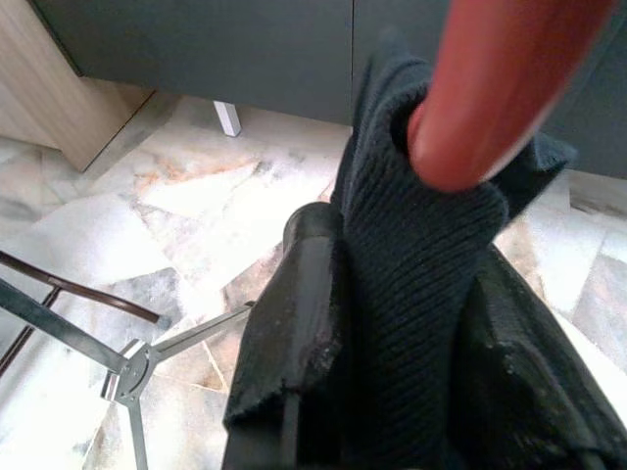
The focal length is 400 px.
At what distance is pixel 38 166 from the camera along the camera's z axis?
3.775 feet

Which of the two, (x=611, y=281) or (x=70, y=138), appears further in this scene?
(x=70, y=138)

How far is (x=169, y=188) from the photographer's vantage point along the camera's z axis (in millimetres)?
1078

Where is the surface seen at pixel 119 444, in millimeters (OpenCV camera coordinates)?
(-374, 412, 747)

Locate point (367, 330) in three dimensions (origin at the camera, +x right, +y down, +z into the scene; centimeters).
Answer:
(0.9, 1.6, 6.2)

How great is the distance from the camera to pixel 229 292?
0.90m

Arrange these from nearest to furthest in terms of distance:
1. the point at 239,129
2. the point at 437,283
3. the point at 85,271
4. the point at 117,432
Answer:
the point at 437,283 → the point at 117,432 → the point at 85,271 → the point at 239,129

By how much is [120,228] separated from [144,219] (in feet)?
0.21

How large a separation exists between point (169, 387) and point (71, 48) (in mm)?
842

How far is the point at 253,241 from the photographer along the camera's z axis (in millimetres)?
969

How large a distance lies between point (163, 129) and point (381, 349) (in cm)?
128.2

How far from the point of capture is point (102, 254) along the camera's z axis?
3.210ft

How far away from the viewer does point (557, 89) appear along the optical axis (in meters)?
0.06

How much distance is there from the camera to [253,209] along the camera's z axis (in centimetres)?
102.1

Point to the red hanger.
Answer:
[499, 88]

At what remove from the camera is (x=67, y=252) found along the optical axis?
3.225 ft

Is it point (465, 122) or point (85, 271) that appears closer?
point (465, 122)

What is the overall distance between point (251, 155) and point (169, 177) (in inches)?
9.30
